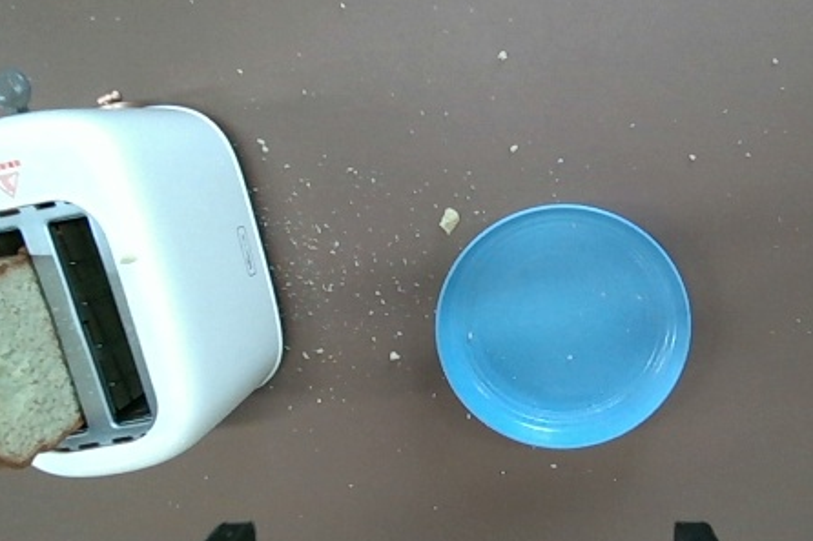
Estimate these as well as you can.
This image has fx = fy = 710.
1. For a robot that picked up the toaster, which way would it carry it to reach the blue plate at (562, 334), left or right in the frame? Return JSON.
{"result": "right"}
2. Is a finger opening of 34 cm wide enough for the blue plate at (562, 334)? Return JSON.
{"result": true}
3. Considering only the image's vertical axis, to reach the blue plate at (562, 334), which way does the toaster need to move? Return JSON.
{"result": "down"}
